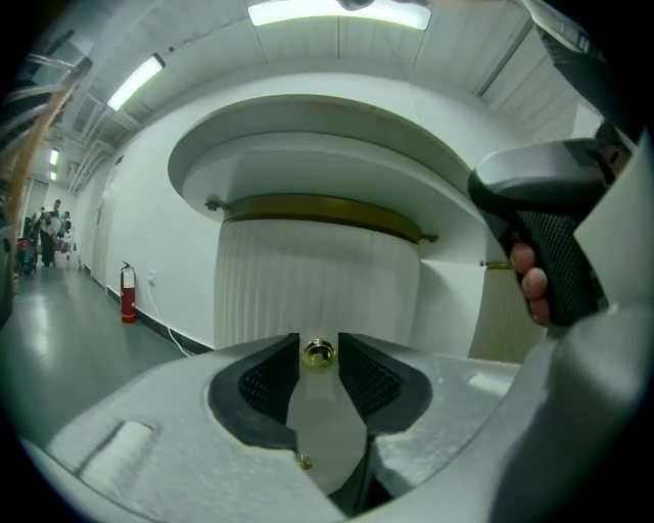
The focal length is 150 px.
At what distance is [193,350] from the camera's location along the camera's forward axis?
29.46 inches

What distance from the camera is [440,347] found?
69.0cm

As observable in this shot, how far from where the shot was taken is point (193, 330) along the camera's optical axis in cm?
74.1

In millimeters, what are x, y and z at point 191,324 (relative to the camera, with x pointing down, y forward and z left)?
(406, 742, 843)

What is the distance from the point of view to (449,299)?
0.69 metres

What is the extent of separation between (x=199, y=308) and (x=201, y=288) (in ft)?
0.42

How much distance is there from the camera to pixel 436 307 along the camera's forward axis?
0.69 m

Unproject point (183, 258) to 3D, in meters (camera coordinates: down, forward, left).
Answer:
(-0.005, 0.757, 0.888)

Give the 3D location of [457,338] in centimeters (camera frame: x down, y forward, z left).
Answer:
(46.3, 68.3, -76.7)

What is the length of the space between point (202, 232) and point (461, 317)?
156.8cm

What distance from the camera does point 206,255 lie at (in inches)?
29.36

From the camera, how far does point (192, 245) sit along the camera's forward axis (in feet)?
2.48

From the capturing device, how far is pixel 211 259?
743 millimetres

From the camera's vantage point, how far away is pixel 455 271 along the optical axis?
27.04 inches
